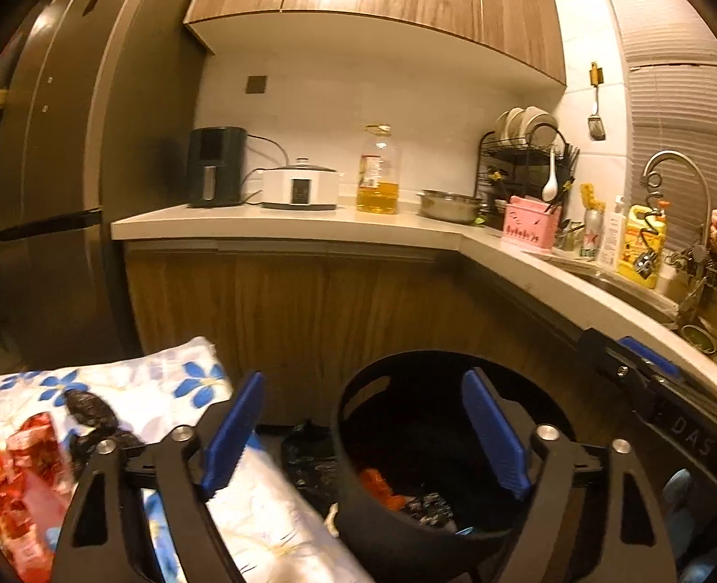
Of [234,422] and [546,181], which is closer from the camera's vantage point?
[234,422]

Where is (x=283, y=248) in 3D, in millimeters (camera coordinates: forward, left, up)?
(708, 187, 108)

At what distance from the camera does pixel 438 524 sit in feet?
1.062

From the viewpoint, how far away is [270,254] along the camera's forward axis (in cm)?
70.8

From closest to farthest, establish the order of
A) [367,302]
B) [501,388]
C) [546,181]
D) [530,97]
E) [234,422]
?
[234,422] → [501,388] → [367,302] → [546,181] → [530,97]

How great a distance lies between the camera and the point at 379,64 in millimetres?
1005

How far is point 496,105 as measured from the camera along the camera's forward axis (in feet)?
3.637

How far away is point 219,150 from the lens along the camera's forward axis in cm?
87.1

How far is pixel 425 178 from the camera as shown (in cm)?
122.0

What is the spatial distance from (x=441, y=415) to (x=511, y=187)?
1.059 m

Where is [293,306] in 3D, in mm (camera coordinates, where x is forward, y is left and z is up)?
(764, 172, -38)

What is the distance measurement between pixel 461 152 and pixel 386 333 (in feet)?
3.069

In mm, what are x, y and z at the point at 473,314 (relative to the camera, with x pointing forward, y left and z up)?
(696, -289, -57)

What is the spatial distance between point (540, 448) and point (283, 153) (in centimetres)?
126.4

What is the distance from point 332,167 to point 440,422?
1086mm

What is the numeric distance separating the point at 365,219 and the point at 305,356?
0.418 metres

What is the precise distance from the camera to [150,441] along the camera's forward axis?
8.76 inches

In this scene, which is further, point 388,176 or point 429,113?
point 429,113

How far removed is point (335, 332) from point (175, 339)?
19.47 inches

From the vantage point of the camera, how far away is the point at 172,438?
64mm

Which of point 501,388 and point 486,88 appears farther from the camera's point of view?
point 486,88

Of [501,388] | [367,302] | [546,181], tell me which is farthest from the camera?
[546,181]

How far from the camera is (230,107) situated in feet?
3.261
